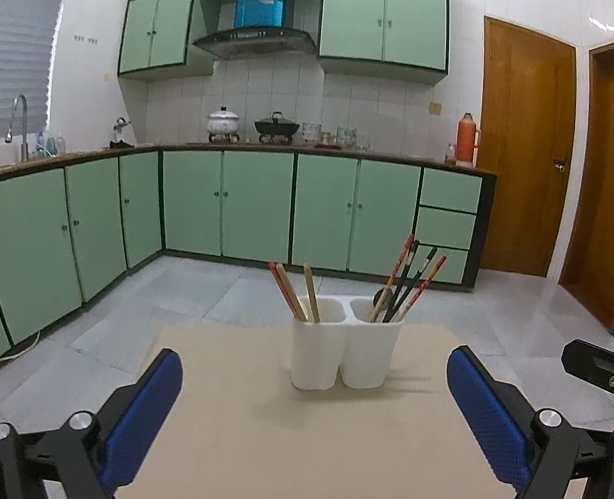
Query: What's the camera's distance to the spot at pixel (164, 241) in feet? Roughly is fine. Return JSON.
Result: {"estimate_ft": 7}
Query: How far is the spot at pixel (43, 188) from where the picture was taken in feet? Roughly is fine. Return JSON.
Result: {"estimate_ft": 4}
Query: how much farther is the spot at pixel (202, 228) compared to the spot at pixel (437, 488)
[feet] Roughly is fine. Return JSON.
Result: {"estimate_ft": 6}
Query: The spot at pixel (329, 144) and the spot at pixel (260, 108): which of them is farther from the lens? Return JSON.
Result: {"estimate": "spot at pixel (260, 108)"}
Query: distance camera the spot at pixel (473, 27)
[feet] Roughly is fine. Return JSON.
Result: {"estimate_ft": 6}
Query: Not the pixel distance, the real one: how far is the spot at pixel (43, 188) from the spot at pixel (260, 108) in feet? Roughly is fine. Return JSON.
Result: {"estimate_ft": 6}
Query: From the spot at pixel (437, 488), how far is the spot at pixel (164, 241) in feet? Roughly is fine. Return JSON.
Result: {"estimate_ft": 8}
